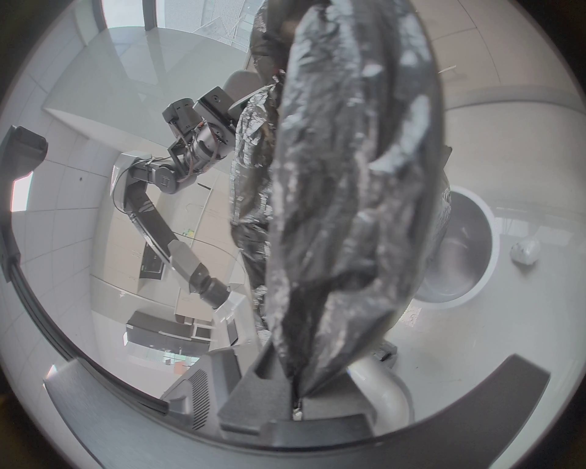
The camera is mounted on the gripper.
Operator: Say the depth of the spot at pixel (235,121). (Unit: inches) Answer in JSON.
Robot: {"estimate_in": 6.1}
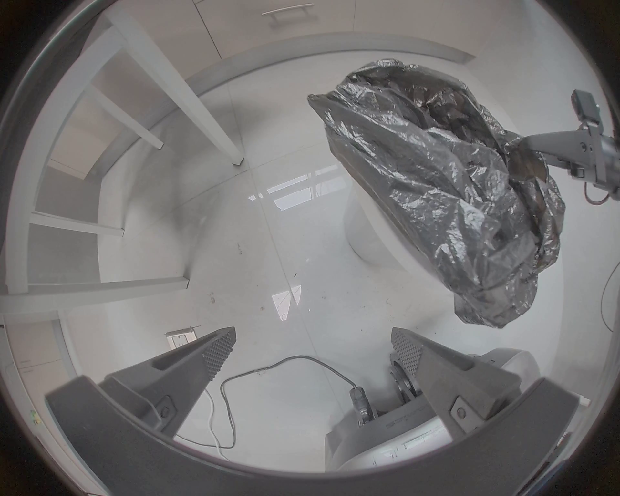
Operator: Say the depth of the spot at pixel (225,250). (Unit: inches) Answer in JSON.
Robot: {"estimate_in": 14.1}
